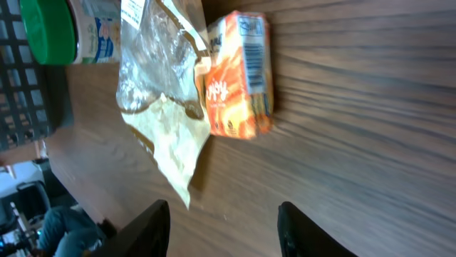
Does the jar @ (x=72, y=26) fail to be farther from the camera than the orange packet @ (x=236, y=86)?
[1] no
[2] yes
1
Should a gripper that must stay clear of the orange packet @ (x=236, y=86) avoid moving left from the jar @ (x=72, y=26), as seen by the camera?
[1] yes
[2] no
2
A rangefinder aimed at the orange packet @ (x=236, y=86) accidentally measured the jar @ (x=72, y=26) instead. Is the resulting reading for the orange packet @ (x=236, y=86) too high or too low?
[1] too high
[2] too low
1
